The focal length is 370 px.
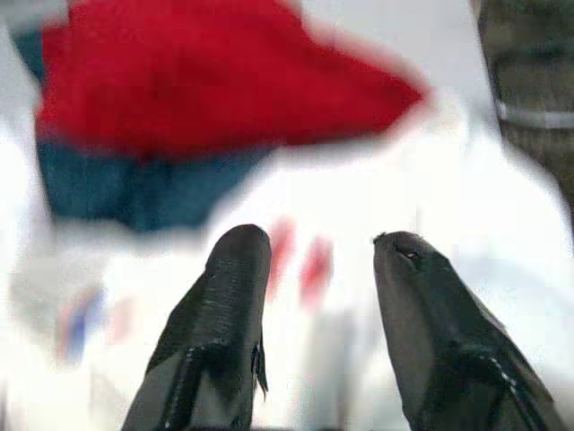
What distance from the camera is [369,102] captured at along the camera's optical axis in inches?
9.13

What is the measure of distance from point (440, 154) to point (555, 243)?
7.5 cm

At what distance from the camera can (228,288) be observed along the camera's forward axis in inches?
2.71

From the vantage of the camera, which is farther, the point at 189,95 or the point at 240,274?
the point at 189,95

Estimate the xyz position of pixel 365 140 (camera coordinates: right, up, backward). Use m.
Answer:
(0.047, 0.048, -0.231)

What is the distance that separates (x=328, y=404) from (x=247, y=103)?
17.0 cm

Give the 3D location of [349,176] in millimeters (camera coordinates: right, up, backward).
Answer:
(33, 23, -212)

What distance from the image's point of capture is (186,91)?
8.70 inches

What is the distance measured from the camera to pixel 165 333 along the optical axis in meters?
0.06

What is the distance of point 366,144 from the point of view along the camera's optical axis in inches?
8.95

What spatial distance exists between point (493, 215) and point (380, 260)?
0.13 m

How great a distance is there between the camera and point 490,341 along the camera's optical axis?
0.06 metres

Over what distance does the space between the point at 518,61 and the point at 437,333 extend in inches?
41.57

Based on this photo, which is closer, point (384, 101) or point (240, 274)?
point (240, 274)

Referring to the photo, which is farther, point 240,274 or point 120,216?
point 120,216

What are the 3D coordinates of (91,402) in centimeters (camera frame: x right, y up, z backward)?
(-7.9, -7.3, -14.1)

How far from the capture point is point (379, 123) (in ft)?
0.76

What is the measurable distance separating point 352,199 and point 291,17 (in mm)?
132

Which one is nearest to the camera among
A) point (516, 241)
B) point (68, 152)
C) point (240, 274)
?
point (240, 274)

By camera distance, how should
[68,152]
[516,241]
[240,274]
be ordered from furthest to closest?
[68,152] > [516,241] > [240,274]

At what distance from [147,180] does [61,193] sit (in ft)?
0.17

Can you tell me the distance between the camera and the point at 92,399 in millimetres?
142

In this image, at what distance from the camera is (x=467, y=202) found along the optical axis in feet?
0.68
